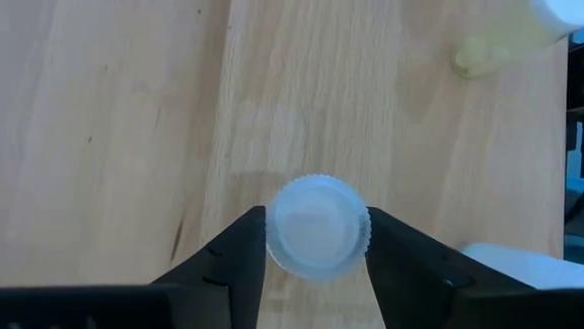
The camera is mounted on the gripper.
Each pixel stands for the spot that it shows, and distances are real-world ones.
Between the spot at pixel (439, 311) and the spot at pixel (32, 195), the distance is 224 millimeters.
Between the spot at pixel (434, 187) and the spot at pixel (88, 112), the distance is 209 millimeters.
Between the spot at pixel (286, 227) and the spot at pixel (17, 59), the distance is 212 millimeters.
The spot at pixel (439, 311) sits 62 millimeters from the camera.
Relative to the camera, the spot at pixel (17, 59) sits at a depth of 197 millimeters.
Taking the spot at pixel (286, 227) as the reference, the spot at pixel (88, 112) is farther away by 100 millimeters.
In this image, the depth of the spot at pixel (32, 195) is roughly 190 millimeters.
